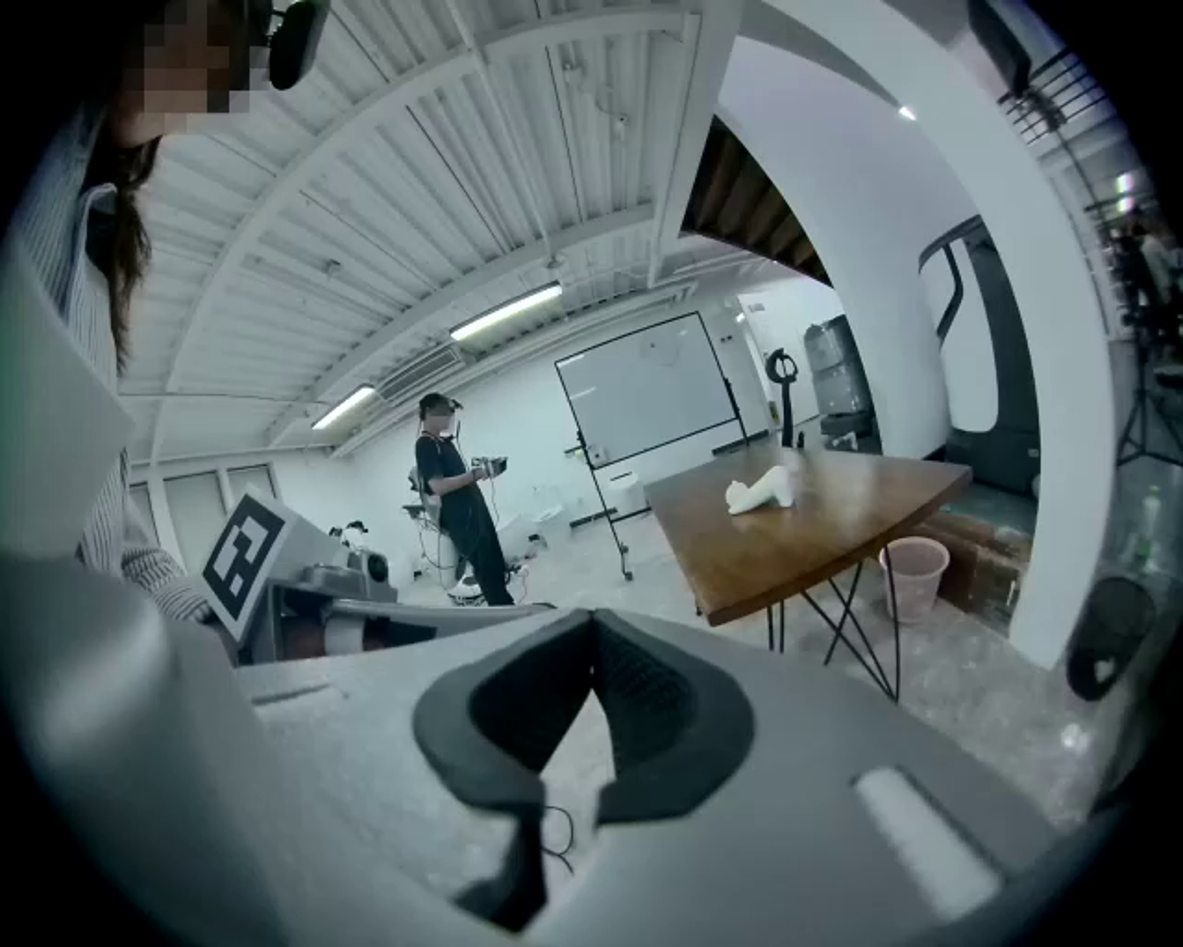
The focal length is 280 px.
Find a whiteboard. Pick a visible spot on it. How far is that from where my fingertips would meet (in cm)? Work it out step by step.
Where the fingertips would meet: pixel (576, 602), depth ≈ 10.7 cm
Whiteboard: pixel (642, 389), depth ≈ 201.4 cm
Ahead = object depth − fingertip depth = 201.4 − 10.7 = 190.7 cm
Right of the fingertips ≈ 36.9 cm
Down from the fingertips ≈ -66.2 cm
Total distance = √(ahead² + right² + down²) = √(190.7² + 36.9² + (-66.2)²) = 205.2 cm
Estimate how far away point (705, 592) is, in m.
0.38
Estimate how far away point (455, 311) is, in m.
2.59
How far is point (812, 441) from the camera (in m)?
2.50
